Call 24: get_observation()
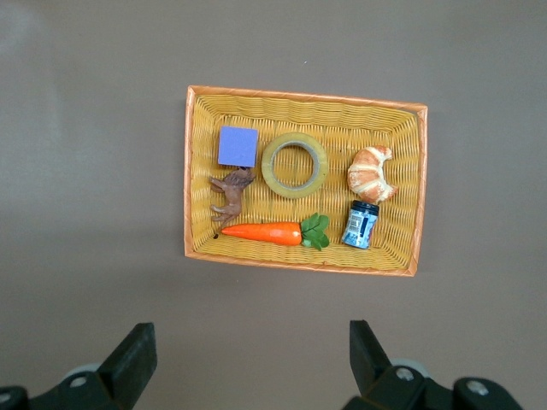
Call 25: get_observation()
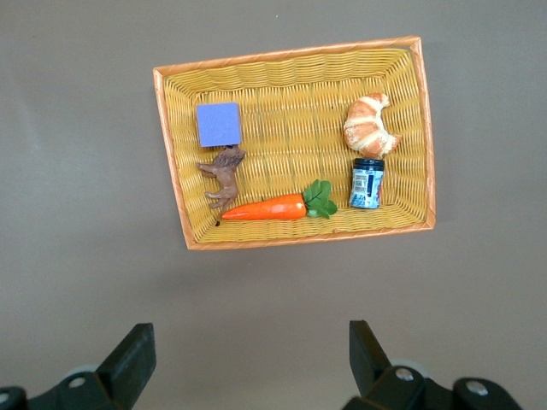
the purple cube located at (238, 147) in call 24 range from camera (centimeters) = 53.2
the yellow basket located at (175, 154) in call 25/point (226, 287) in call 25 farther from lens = point (226, 287) in call 25
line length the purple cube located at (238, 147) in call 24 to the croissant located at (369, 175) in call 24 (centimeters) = 22.3
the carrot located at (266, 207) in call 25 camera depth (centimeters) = 54.6
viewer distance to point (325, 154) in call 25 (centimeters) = 55.2
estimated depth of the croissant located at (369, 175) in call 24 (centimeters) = 55.5
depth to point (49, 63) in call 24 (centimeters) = 58.7
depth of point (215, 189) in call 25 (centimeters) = 56.2
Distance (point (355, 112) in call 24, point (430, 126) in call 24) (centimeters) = 15.5
